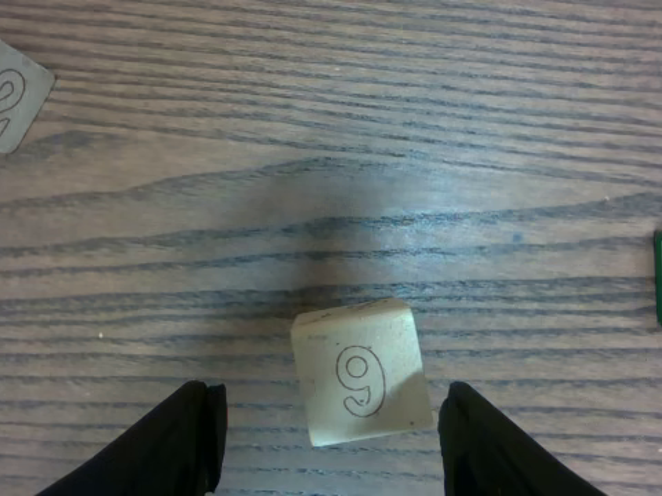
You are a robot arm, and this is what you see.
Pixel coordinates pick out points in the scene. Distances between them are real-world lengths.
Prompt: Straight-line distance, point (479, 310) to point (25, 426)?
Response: ~15.1 cm

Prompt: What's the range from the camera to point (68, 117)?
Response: ~14.1 cm

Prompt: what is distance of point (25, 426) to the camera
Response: ~14.2 cm

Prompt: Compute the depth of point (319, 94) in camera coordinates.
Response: ~14.0 cm

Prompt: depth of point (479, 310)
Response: ~13.9 cm

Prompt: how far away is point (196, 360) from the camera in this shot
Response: ~14.0 cm

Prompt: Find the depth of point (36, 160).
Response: ~14.2 cm

